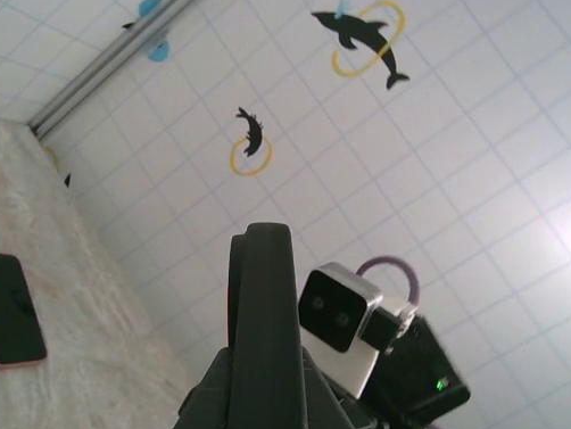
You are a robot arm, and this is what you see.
(1) Which one's nearer, point (181, 200) or point (38, 425)?
Solution: point (38, 425)
(2) Range to point (203, 363)? Use mm. Roughly is fine. Just the number.
Solution: 819
(3) Range to point (403, 109)? Use mm. Roughly is fine. Just the number.
Solution: 732
